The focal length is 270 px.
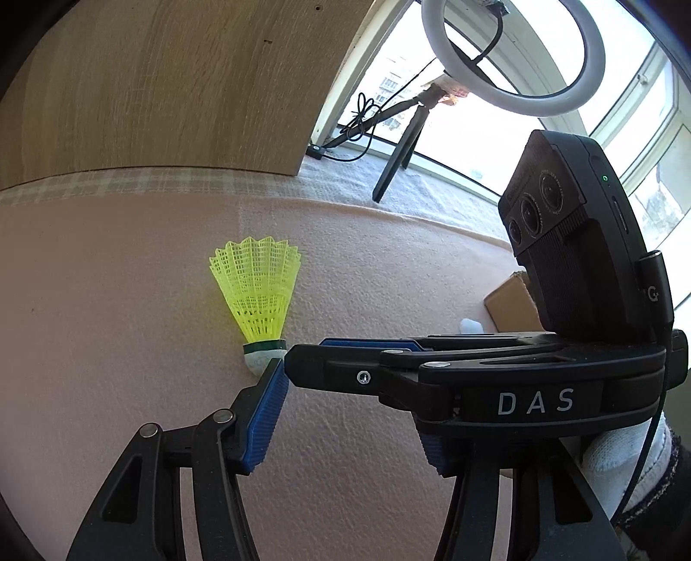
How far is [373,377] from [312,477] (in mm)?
101

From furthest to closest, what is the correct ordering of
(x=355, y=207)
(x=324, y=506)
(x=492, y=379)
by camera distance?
(x=355, y=207) > (x=324, y=506) > (x=492, y=379)

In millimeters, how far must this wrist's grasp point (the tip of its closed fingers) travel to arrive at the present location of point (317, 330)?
69

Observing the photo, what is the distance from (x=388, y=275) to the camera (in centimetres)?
26.7

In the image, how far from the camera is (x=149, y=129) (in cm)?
17.5

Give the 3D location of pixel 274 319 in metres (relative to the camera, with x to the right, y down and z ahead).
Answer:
(-0.041, 0.014, 0.147)

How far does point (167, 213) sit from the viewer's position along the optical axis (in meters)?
0.188

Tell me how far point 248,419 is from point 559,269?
4.96 inches

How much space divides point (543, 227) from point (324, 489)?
181 millimetres

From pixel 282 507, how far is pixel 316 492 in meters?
0.024

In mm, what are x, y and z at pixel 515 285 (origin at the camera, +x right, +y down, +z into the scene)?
(208, -11, 282)

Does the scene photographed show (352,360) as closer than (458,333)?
Yes

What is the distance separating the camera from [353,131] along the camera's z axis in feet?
1.155

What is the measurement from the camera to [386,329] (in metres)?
0.226

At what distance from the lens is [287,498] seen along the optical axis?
119 millimetres

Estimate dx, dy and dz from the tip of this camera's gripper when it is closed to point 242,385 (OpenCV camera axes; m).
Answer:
(-0.064, 0.021, 0.018)

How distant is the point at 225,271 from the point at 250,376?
0.067m

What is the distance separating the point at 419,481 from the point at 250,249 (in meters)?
0.198

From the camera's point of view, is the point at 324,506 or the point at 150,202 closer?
the point at 324,506

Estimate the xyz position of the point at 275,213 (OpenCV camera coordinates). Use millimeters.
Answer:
(-69, -78, 244)

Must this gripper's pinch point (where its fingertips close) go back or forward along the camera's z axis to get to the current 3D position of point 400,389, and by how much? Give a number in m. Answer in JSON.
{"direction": "back", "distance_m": 0.061}

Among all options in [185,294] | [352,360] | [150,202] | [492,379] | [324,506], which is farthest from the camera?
[150,202]

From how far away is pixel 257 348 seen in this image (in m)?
0.143

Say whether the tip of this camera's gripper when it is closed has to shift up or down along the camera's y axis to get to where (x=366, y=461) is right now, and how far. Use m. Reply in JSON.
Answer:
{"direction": "down", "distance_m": 0.076}

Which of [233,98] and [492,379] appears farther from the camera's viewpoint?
[233,98]

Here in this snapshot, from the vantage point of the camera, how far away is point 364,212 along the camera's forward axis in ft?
1.012

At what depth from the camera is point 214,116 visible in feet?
0.664
